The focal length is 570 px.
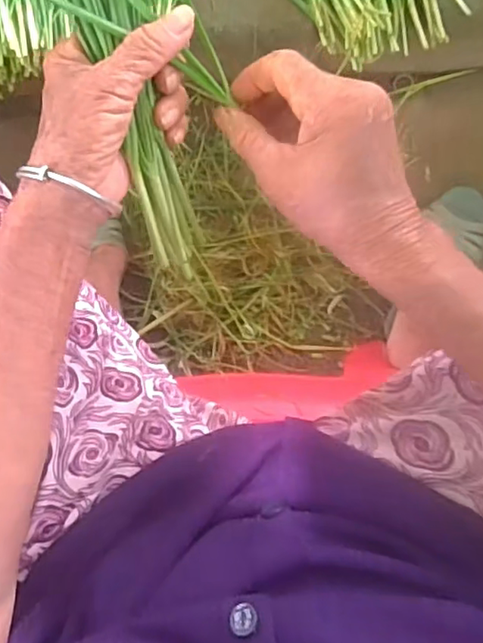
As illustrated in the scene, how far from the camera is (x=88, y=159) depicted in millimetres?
268

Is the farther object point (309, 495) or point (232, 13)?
point (232, 13)

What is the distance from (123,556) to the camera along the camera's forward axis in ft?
1.043

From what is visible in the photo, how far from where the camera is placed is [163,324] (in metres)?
0.768

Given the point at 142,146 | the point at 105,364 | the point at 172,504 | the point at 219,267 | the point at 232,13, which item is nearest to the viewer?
the point at 142,146

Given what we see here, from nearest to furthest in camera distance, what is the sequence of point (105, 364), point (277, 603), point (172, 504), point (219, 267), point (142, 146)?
point (277, 603) < point (142, 146) < point (172, 504) < point (105, 364) < point (219, 267)

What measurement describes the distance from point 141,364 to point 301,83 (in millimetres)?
232

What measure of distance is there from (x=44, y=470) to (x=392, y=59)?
0.554 meters

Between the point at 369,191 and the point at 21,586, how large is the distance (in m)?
0.288

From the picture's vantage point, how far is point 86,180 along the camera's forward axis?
0.274 m

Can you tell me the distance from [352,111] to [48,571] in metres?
0.294

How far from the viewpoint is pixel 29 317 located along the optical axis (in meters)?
0.284

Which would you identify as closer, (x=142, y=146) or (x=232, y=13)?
(x=142, y=146)

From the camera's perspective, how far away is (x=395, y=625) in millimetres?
261

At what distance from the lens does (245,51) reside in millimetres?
641

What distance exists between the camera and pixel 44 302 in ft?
0.939

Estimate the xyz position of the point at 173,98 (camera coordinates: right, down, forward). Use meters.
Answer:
(-0.037, -0.124, 0.301)

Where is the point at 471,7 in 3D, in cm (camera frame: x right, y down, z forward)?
(24.7, -34.2, 61.0)

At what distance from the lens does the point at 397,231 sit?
0.283 meters

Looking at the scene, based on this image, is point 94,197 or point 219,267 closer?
point 94,197

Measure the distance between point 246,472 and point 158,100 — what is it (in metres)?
0.214

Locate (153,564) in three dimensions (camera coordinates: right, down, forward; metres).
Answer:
(-0.046, 0.121, 0.308)

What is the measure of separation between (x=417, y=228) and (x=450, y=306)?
0.131 ft
